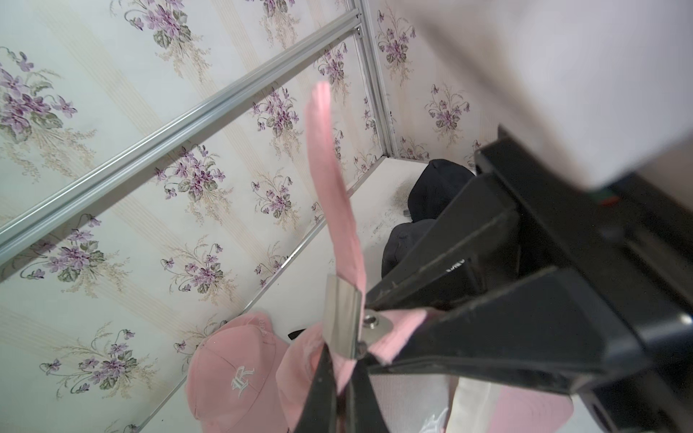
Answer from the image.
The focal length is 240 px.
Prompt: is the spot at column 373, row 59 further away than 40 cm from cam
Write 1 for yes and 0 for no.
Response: 1

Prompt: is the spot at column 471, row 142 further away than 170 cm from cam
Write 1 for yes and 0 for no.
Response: 0

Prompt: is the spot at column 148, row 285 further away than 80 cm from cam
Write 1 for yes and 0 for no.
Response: 0

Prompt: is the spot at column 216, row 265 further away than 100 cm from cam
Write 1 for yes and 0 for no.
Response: 0

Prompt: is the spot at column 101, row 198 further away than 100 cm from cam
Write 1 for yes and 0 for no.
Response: 0

